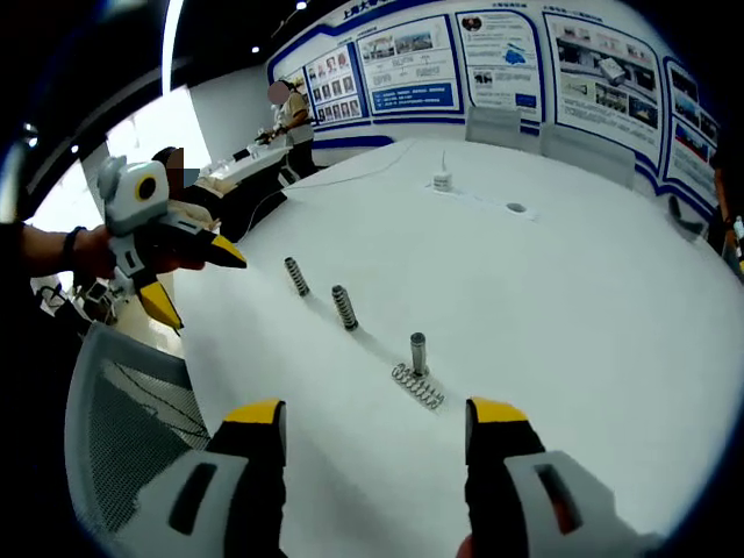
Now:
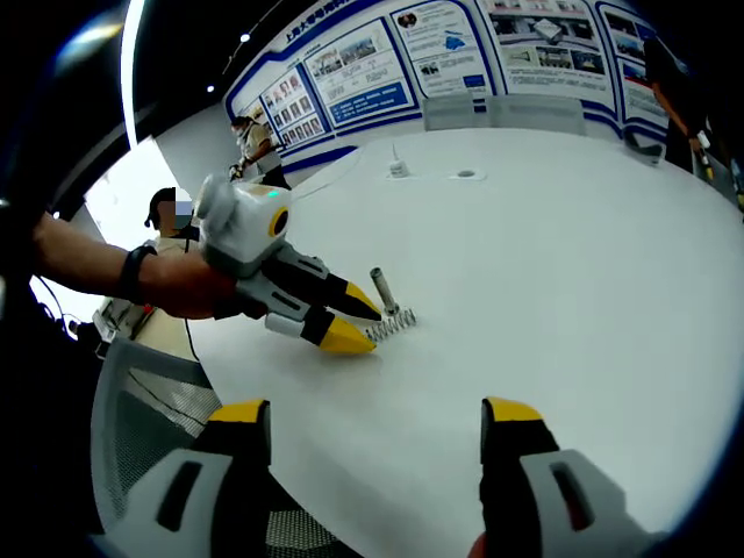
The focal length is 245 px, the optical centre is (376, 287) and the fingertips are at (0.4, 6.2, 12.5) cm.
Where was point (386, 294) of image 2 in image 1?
[420, 359]
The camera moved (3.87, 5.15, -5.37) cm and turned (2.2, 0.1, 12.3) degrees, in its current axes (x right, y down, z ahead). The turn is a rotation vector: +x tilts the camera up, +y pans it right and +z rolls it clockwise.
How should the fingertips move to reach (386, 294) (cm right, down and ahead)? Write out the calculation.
Same point in image 1: (420, 359)
Lens distortion: small
Corrected for the turn = (420, 359) rotated by (-2.2, -0.1, -12.3) degrees = (436, 358)
Parallax in y = 358 - 294 = 64 px
Pixels from centre = 358 - 287 = 71 px
Depth = (focal length · move down - pixels from centre · move ahead) / parallax = (245 · 5.15 - 71 · (-5.37)) / 64 = (1261.75 - (-381.27)) / 64 = 1643.02 / 64 = 25.7 cm
Right of the camera = (x - centre x) · depth / focal length = (386 - 376) · 25.7 / 245 = 1.0 cm
Down from the camera = (y - centre y) · depth / focal length = (294 - 287) · 25.7 / 245 = 0.7 cm
Offset = (right, down, depth) - fingertips = (1.0, 0.7, 25.7) - (0.4, 6.2, 12.5) = (0.6, -5.5, 13.2) cm
Is that point where the fingertips would close? no
